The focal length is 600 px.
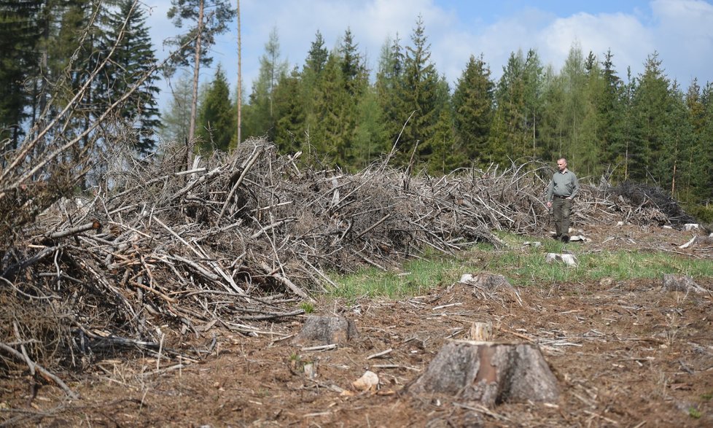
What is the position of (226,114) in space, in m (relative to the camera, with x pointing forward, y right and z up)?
(39.34, -8.58, 6.58)

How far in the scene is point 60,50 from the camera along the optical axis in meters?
25.9

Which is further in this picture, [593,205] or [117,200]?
[593,205]

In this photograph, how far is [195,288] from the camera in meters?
5.80

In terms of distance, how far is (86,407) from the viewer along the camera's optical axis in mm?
3555

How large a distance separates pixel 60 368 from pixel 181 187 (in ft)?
14.0

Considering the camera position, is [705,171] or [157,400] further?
[705,171]

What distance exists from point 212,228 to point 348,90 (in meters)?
36.9

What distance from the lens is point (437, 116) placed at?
4553cm

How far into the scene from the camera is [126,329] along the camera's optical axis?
5016 mm

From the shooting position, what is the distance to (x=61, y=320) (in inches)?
168

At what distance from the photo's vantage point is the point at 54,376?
12.6 feet

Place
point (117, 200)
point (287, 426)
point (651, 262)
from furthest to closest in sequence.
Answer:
point (651, 262), point (117, 200), point (287, 426)

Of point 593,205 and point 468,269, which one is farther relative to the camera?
point 593,205

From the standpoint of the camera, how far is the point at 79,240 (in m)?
4.98

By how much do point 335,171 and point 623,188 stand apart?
12.3 meters

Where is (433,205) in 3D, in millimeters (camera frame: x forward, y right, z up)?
(11820, 1523, 173)

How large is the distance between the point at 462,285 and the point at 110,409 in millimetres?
4085

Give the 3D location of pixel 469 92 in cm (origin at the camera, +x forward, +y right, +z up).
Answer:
(3916, 744, 799)

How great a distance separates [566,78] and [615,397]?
149 feet

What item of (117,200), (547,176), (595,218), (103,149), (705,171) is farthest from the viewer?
(705,171)

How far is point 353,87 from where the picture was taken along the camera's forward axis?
41531 millimetres

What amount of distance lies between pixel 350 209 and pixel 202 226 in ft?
8.40
